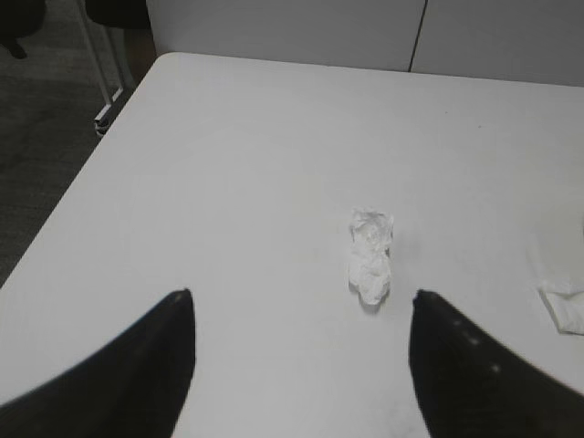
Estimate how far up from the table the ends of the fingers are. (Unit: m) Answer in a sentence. The fingertips are 0.246 m off the table.
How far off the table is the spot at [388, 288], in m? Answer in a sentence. Relative to the table, the height of the spot at [388, 288] is 0.000 m.
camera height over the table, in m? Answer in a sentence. The lens's height over the table is 0.355 m.
